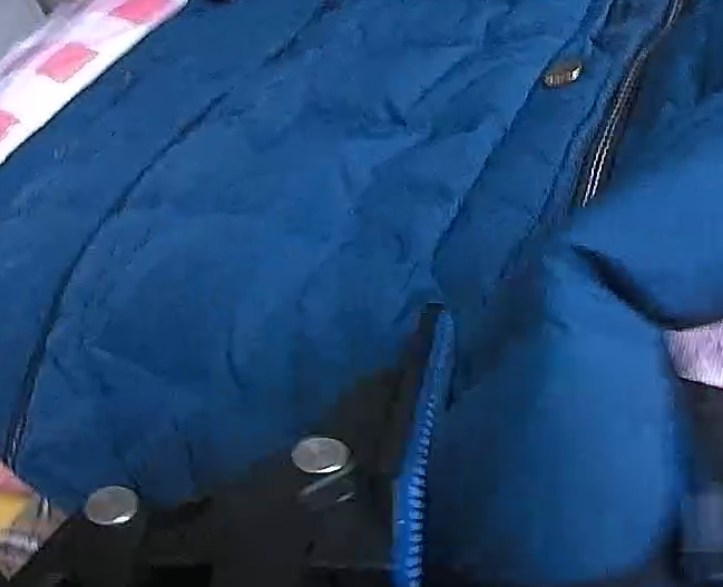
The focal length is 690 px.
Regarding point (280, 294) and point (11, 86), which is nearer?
point (280, 294)

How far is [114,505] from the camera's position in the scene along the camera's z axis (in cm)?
8.2

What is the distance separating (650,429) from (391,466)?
0.112 ft

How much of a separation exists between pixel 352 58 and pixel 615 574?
0.761 ft

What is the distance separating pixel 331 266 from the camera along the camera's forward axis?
184 mm

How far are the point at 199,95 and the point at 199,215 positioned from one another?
0.130 meters

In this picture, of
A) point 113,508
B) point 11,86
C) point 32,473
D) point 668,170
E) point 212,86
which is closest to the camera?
point 113,508

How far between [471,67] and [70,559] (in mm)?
189

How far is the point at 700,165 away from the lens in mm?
112

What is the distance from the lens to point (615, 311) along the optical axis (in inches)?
3.95

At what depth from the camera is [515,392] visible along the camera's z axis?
9.3 cm

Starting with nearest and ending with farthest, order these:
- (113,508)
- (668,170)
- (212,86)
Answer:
(113,508) < (668,170) < (212,86)

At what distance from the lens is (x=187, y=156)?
272 millimetres

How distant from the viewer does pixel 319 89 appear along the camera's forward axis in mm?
256

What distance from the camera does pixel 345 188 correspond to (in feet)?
0.666

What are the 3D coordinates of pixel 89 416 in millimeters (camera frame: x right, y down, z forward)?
(-95, 45, 221)

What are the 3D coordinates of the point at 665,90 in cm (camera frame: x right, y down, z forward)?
(7.7, -5.1, 15.6)

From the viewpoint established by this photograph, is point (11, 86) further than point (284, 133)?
Yes

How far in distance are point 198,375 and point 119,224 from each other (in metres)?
0.093

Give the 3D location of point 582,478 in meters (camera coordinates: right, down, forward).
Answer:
(0.026, 0.024, 0.080)

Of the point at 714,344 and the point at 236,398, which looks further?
the point at 236,398

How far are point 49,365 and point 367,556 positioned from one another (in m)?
0.205

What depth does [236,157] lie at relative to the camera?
0.822ft
